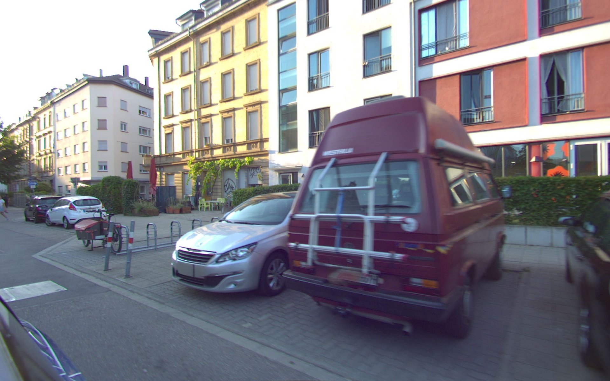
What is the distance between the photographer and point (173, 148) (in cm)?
2990

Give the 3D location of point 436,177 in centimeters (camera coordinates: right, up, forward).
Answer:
(116, 12, 281)

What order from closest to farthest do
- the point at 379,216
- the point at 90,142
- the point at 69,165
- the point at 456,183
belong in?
1. the point at 379,216
2. the point at 456,183
3. the point at 90,142
4. the point at 69,165

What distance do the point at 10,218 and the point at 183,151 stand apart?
1290cm

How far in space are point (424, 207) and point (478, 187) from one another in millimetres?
2567

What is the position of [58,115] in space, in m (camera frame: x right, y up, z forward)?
(-39.58, 11.73, 50.46)

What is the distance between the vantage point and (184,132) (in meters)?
29.1

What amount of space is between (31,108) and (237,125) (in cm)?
5949

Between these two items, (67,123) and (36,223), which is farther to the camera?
(67,123)

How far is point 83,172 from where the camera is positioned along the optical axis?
4364 centimetres

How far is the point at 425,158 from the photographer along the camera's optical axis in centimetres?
293

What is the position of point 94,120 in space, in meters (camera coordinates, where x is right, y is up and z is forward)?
(-28.28, 9.16, 42.32)

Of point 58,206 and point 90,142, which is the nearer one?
point 58,206

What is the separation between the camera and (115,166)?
42.9m

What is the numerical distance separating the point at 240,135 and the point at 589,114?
19.9m

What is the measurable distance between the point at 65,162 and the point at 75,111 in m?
8.26

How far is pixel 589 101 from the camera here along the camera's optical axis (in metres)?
12.3

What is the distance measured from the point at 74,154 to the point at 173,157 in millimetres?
26300

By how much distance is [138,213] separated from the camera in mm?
19600

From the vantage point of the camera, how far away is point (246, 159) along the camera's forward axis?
2334 cm

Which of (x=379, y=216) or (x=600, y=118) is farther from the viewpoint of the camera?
(x=600, y=118)

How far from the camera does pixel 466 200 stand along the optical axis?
12.5ft

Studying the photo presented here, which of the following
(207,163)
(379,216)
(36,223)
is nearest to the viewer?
(379,216)
